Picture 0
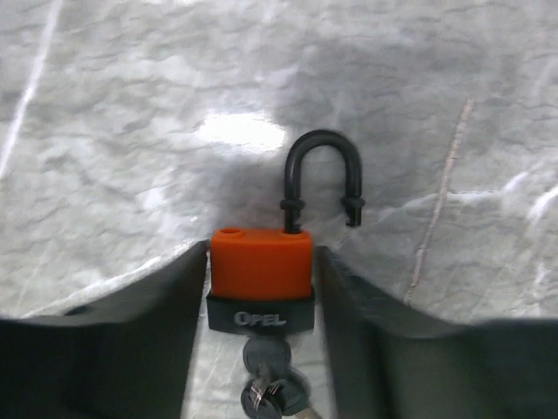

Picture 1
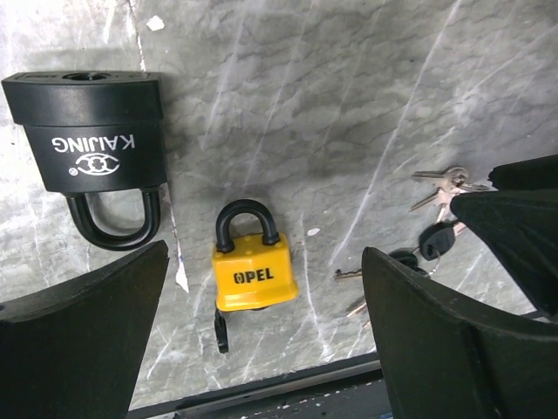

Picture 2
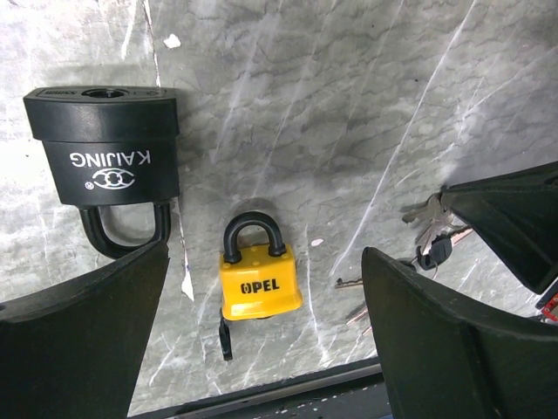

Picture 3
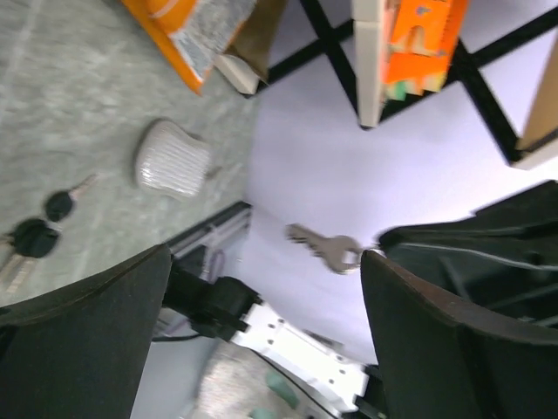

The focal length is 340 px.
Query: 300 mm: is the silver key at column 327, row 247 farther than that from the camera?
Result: no
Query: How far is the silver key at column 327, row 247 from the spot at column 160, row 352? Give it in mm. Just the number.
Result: 561
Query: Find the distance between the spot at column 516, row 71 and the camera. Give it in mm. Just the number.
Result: 539
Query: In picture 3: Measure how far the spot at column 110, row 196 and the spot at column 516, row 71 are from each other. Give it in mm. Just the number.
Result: 627
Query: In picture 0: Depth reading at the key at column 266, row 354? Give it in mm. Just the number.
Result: 160
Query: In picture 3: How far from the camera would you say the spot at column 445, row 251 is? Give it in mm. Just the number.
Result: 162
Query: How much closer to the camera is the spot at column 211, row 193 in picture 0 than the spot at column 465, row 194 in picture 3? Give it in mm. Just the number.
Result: 472
